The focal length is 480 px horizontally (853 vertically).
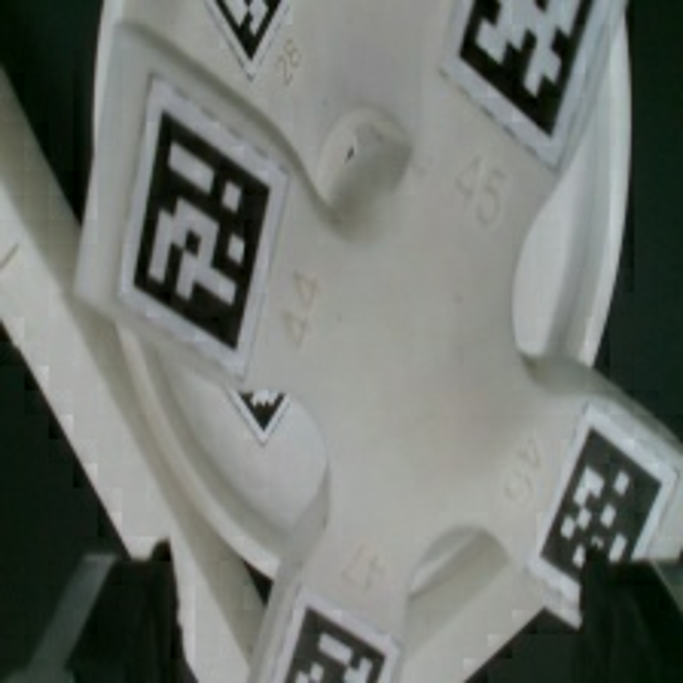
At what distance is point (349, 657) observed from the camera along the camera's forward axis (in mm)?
111

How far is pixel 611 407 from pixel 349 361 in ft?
0.185

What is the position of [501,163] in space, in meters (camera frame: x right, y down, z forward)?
(0.029, -0.018, 0.091)

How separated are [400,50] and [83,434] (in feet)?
0.483

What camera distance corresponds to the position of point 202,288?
9.3 centimetres

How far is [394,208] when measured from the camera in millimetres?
92

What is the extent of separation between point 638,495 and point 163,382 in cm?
17.0

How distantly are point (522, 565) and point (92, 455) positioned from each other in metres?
0.157

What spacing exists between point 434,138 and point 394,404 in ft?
0.100

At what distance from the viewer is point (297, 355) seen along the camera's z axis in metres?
0.096

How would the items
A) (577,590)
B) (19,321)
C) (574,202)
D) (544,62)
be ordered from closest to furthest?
(544,62)
(577,590)
(19,321)
(574,202)

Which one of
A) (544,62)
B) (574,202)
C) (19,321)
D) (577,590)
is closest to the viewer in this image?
(544,62)

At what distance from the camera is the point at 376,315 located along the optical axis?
0.095 m

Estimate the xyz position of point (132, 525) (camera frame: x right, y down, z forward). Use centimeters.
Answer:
(-8.5, 4.3, 19.3)

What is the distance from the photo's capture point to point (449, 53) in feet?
0.286

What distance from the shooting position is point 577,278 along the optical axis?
204mm

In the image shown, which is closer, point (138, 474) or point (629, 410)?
point (629, 410)

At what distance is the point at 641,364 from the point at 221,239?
20.9 cm

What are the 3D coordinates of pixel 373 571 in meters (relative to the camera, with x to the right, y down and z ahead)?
(0.006, 0.029, 0.106)

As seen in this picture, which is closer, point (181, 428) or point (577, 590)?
point (577, 590)

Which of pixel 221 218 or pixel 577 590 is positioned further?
pixel 577 590

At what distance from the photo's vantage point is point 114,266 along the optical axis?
9.1 cm

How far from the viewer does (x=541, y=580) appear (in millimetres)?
110
